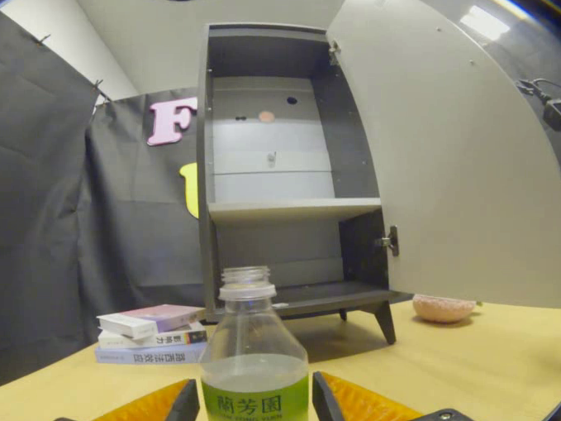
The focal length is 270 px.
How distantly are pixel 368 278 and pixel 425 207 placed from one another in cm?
30.7

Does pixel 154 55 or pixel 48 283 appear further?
pixel 154 55

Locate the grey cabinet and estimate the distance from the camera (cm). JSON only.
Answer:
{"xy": [282, 187], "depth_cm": 81.9}

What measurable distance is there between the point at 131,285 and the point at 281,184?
737 millimetres

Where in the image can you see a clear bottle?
[255,403]

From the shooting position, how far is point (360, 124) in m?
0.624

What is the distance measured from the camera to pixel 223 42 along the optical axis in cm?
65.9

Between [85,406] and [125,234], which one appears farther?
[125,234]

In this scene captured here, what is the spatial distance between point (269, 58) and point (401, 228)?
29.95 inches

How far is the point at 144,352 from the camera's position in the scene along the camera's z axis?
431 mm

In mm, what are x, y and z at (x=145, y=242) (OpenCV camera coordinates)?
(-548, 139, 971)

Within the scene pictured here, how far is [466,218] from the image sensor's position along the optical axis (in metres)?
0.321

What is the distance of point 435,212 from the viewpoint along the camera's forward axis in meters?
0.388

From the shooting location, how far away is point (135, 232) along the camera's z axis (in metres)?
0.974

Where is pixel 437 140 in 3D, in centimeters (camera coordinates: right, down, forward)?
(26.0, -13.8, 36.7)

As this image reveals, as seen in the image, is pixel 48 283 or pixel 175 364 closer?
pixel 175 364

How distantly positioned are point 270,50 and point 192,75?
2.370 metres

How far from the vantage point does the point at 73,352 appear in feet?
2.065

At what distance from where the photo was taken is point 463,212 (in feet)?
1.068
